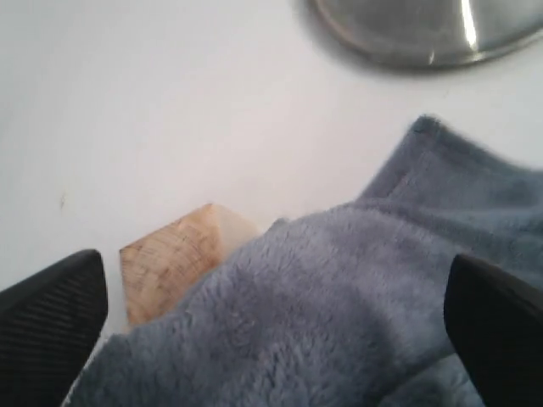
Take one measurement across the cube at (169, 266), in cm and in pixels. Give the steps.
True span: about 10.8 cm
Edges: (124, 290), (253, 223)
Apparent span = sqrt((253 - 124)^2 + (290 - 223)^2) = 145 px
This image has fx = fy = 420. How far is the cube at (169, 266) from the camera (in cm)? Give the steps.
Depth = focal length * true span / apparent span = 420 * 10.8 / 145 = 31.3 cm
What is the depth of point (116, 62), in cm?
47.8
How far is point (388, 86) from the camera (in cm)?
34.7
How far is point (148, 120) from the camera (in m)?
0.44
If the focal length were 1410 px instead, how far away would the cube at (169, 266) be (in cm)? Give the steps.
Depth = focal length * true span / apparent span = 1410 * 10.8 / 145 = 105.0 cm
